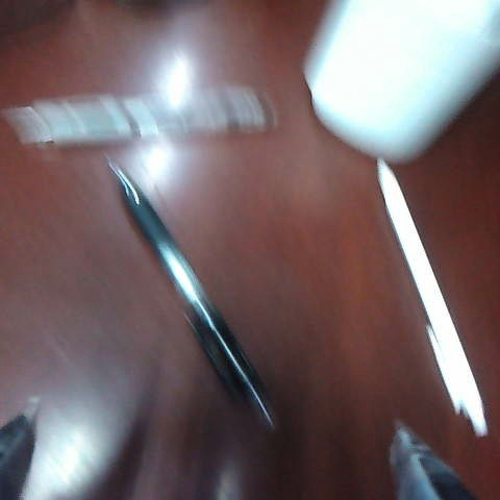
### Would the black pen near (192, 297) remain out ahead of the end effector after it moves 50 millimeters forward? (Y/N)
Y.

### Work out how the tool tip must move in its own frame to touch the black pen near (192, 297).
Left 2.5 centimeters, down 5.2 centimeters, forward 12.6 centimeters.

